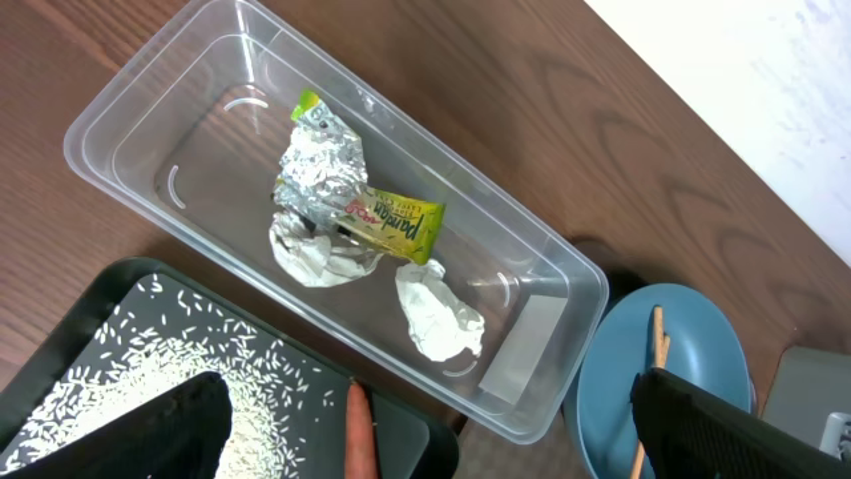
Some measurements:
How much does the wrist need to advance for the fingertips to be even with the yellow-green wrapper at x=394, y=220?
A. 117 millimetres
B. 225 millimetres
B.
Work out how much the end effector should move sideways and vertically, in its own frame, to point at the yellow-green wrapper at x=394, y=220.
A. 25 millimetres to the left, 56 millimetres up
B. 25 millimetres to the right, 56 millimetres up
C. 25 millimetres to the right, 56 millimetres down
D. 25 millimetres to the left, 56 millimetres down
D.
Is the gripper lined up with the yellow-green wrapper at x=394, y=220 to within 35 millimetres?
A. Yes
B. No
B.
